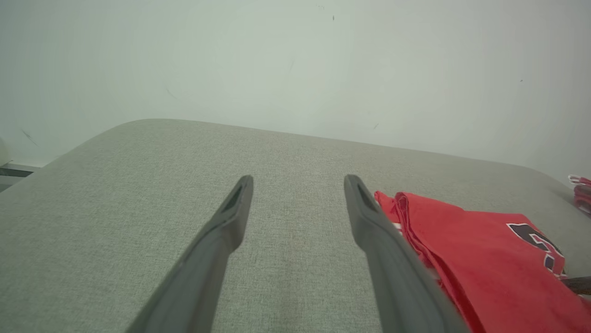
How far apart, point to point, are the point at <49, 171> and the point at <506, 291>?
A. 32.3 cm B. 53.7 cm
B
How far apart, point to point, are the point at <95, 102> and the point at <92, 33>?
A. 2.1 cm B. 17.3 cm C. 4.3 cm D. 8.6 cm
B
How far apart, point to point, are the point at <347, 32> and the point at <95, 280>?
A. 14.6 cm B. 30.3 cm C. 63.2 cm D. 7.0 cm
C
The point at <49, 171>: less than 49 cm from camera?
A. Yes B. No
A
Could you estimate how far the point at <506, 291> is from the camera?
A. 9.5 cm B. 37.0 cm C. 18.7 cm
C
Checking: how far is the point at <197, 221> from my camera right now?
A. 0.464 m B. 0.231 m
B
